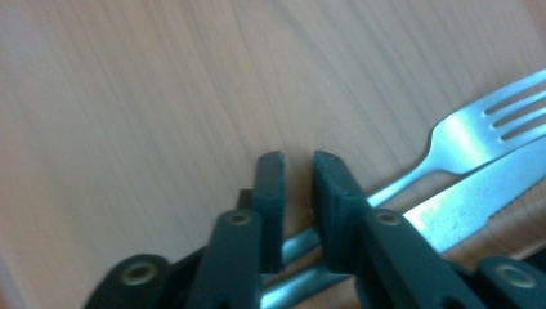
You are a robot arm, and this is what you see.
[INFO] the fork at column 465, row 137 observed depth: 11.0cm
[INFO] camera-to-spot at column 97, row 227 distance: 11.7cm
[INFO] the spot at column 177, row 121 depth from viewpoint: 11.6cm
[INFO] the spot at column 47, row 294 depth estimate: 11.8cm
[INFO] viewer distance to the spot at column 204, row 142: 11.6cm
